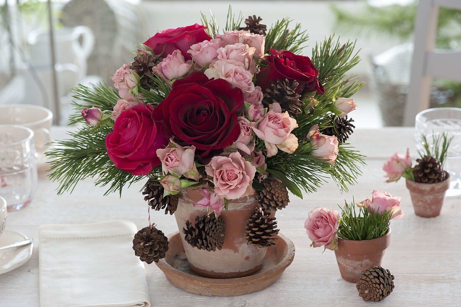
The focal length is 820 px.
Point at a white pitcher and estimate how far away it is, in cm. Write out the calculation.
Pixel: (62, 47)
Edge pixels: (30, 47), (93, 46)
Size in the image = √((93 − 30)² + (47 − 46)²) = 63 px
Actual size ≈ 17.7 cm
Distance from the camera = focal length × actual size / size in the image = 820 × 17.7 / 63 = 230.4 cm
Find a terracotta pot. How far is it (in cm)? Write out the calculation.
Pixel: (233, 238)
Edge pixels: (183, 189), (248, 274)
Size in the image = √((248 − 183)² + (274 − 189)²) = 107 px
Actual size ≈ 12.0 cm
Distance from the camera = focal length × actual size / size in the image = 820 × 12.0 / 107 = 92.0 cm
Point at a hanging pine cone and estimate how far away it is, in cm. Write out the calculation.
Pixel: (205, 232)
Edge pixels: (182, 232), (225, 230)
Size in the image = √((225 − 182)² + (232 − 230)²) = 43 px
Actual size ≈ 4.6 cm
Distance from the camera = focal length × actual size / size in the image = 820 × 4.6 / 43 = 87.7 cm
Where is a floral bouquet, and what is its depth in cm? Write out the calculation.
Pixel: (218, 124)
Edge pixels: (52, 161), (361, 85)
Size in the image = √((361 − 52)² + (161 − 85)²) = 318 px
Actual size ≈ 33.6 cm
Distance from the camera = focal length × actual size / size in the image = 820 × 33.6 / 318 = 86.6 cm
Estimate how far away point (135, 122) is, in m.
0.830
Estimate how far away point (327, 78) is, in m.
0.927
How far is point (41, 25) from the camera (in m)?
2.953
